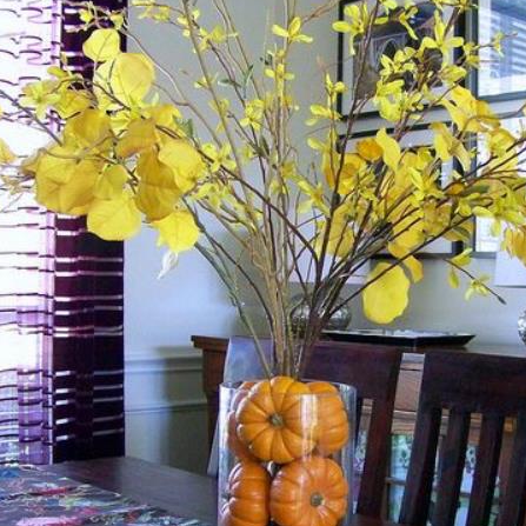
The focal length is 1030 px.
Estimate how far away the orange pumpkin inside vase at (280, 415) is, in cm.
97.7
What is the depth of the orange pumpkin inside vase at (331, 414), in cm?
99.4
